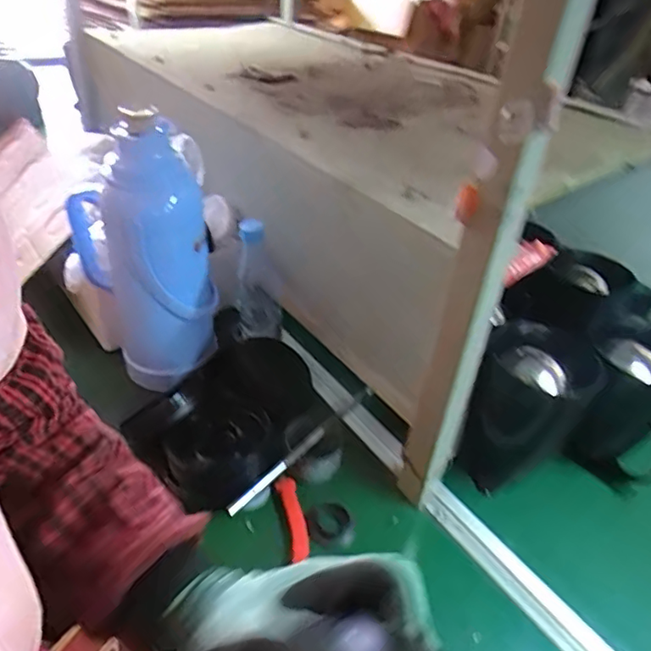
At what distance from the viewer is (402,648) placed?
27.6cm

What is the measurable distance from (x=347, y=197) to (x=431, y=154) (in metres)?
0.165

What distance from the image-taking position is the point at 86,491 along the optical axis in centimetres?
36.2

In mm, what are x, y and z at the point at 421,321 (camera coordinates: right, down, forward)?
(101, -4, 584)

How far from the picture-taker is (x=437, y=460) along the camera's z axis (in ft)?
2.115

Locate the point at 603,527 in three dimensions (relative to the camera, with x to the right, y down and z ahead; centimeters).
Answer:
(31.8, 23.2, 63.9)

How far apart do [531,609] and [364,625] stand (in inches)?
15.42

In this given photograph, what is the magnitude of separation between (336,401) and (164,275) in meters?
0.301

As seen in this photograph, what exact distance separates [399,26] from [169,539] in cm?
160.5

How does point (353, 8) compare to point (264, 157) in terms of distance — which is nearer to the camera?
point (264, 157)

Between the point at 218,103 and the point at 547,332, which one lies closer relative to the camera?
the point at 547,332

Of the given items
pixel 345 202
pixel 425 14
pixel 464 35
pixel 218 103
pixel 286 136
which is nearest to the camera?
pixel 345 202

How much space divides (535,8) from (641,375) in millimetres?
424

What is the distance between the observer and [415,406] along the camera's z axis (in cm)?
64.8

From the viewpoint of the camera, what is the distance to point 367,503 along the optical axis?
689 millimetres

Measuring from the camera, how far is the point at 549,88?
13.42 inches

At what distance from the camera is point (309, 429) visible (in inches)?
28.37

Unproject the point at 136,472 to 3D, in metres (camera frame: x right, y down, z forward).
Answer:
(-0.134, 0.104, 0.394)

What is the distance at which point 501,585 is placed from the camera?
61.1 cm

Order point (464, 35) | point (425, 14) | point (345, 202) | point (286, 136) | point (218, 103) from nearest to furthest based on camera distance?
point (345, 202), point (286, 136), point (218, 103), point (464, 35), point (425, 14)

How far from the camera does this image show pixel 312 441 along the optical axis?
698 mm

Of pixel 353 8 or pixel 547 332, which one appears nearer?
pixel 547 332

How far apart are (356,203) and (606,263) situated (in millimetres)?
365
